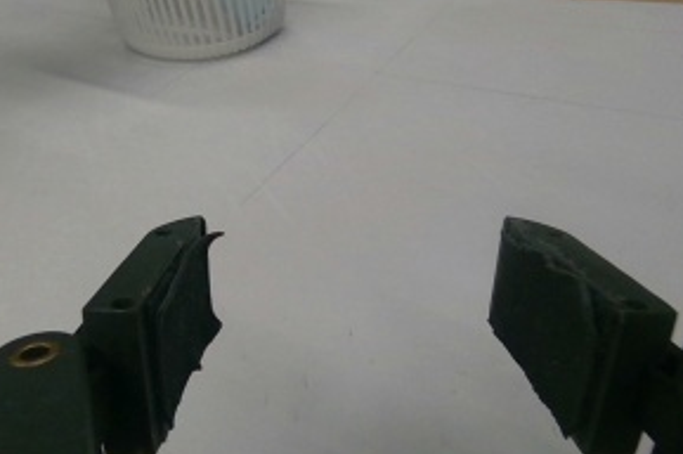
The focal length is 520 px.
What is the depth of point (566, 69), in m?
0.284
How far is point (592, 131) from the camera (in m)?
0.240
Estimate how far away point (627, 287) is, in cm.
7.5
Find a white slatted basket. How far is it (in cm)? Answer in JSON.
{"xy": [194, 5], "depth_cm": 31.2}
